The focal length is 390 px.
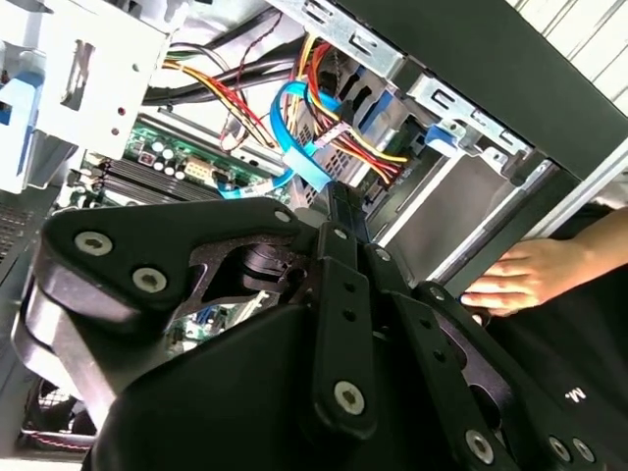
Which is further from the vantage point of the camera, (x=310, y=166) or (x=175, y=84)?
(x=175, y=84)

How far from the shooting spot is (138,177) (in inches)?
13.12

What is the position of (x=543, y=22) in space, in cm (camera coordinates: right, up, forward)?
(20.1, 18.5, 33.6)

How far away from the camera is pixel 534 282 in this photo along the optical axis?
46.7 centimetres

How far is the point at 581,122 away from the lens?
0.192m

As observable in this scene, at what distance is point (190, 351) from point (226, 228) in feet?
0.115

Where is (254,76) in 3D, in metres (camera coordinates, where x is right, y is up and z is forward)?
(-0.039, 0.104, 0.256)

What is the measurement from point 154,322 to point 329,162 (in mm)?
208

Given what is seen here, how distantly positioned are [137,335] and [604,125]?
232 mm

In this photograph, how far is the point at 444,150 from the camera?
0.202 m

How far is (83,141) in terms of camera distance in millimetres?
167

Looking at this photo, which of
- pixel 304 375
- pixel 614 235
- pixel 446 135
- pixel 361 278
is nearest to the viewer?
pixel 304 375

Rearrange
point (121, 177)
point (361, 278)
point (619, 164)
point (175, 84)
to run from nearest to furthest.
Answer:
1. point (361, 278)
2. point (175, 84)
3. point (121, 177)
4. point (619, 164)

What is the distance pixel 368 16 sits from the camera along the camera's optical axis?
14.8 cm

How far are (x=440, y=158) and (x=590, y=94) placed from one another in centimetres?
7.4

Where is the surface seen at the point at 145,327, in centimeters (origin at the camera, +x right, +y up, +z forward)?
(-3.0, -1.7, 6.9)

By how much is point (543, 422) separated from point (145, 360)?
8.5 centimetres

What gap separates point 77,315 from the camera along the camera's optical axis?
0.068 m

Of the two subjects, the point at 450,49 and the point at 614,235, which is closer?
the point at 450,49

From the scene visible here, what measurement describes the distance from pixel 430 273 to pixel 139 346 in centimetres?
22.3

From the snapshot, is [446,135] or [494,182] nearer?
[446,135]

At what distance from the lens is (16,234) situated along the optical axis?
28.5 centimetres

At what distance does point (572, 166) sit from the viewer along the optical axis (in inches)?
8.21
